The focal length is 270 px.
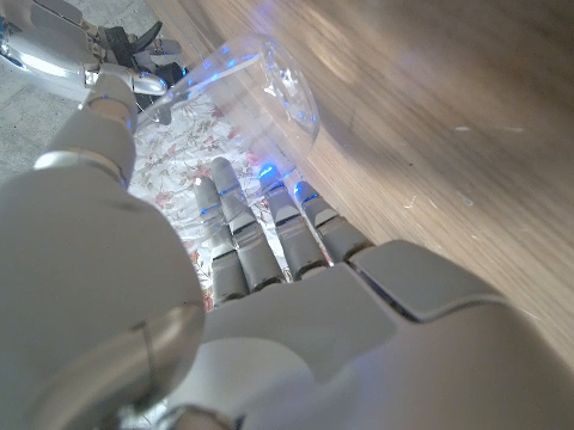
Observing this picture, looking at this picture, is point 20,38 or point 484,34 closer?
point 484,34

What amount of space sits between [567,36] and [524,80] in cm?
1.3

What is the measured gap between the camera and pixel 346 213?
299 millimetres

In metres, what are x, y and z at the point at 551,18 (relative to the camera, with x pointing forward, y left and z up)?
(0.071, -0.062, 0.043)

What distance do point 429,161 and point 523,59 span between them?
58mm

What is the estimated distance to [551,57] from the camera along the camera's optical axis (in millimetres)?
75

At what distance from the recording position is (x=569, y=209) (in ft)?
0.311

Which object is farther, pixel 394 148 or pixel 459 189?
pixel 394 148

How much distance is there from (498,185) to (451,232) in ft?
0.158

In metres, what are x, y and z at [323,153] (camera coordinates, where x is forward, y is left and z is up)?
(0.250, -0.032, 0.052)

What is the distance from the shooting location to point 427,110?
0.118 m

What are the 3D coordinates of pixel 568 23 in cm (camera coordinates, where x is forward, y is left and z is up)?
(6.9, -6.4, 4.0)

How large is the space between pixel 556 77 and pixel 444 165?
5.4 centimetres

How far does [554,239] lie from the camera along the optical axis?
0.347ft

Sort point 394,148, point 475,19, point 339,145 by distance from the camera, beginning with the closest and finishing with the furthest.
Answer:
point 475,19 < point 394,148 < point 339,145

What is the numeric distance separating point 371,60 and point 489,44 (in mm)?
52

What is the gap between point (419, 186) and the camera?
0.156 metres

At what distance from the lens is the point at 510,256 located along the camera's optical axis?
130mm

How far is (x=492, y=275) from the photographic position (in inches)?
5.86

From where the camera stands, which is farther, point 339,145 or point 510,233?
point 339,145

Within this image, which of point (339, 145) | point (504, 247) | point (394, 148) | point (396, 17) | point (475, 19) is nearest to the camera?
point (475, 19)

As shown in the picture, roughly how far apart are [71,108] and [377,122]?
0.940 m

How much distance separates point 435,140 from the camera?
125 mm
